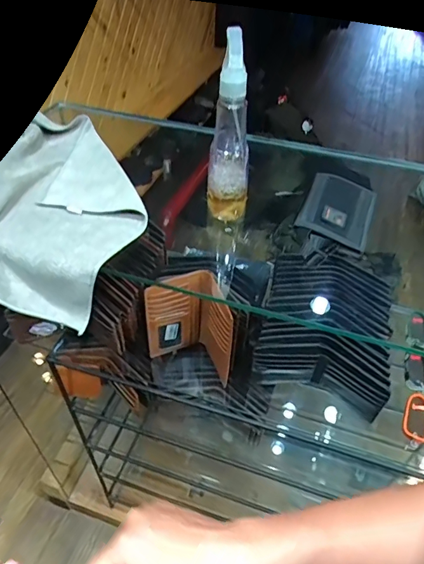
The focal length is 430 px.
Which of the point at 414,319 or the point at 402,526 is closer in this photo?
the point at 402,526

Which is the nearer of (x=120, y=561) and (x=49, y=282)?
(x=120, y=561)

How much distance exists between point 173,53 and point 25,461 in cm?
187.2

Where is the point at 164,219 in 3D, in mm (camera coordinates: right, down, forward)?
(-248, -328, 2231)

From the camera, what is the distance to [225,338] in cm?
64.1

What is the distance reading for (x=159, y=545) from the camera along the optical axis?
32.9 cm

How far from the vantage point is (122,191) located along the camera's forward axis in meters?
0.588

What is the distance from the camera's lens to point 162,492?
3.682 feet

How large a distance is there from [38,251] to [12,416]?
4.117 feet

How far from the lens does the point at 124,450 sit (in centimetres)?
102.2

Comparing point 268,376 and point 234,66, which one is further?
point 268,376

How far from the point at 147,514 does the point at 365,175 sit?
2.177 m

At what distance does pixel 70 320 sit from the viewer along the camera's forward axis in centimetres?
57.1

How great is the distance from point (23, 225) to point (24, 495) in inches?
48.70

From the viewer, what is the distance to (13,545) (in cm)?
127.6

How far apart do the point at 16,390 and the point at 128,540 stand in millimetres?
1318

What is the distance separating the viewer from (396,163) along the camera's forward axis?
67.1cm

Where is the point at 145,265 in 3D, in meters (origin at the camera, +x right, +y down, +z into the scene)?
(-0.125, -0.031, 0.796)

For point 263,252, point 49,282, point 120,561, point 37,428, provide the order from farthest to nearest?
1. point 37,428
2. point 263,252
3. point 49,282
4. point 120,561

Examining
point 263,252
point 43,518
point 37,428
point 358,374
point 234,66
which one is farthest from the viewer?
point 37,428

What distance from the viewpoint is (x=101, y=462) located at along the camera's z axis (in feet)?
3.692

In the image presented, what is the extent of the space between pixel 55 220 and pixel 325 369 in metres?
0.462

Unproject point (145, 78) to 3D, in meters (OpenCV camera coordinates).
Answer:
(-0.315, -0.969, 2.020)
